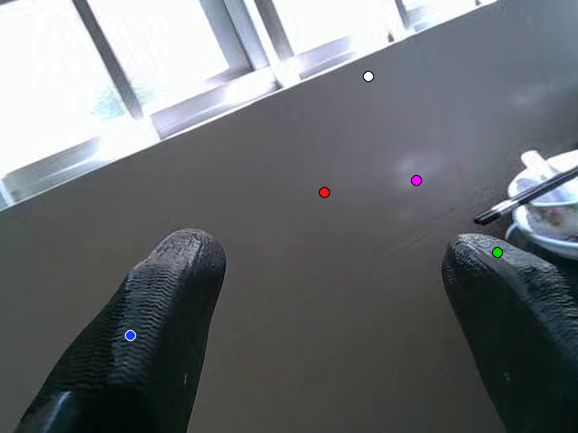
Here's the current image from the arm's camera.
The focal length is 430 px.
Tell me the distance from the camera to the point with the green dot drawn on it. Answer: Around 83 mm.
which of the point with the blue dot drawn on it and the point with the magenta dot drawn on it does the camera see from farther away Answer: The point with the magenta dot drawn on it.
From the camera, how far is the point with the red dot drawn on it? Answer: Around 508 mm.
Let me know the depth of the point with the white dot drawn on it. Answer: Around 511 mm.
